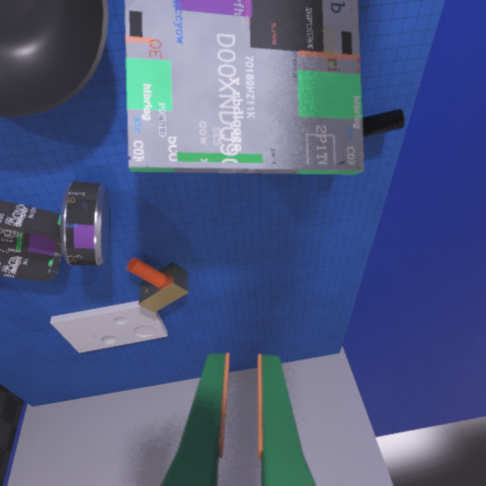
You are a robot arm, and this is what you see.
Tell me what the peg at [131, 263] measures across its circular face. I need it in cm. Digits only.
1.9

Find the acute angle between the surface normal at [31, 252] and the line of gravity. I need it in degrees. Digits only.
0

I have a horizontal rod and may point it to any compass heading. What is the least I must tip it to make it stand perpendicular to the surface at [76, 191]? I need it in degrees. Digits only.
0

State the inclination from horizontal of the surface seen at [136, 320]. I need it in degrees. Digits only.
1

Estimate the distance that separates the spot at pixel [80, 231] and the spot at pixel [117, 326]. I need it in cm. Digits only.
28.4

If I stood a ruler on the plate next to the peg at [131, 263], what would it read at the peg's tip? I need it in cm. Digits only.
5.0

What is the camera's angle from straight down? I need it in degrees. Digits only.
47

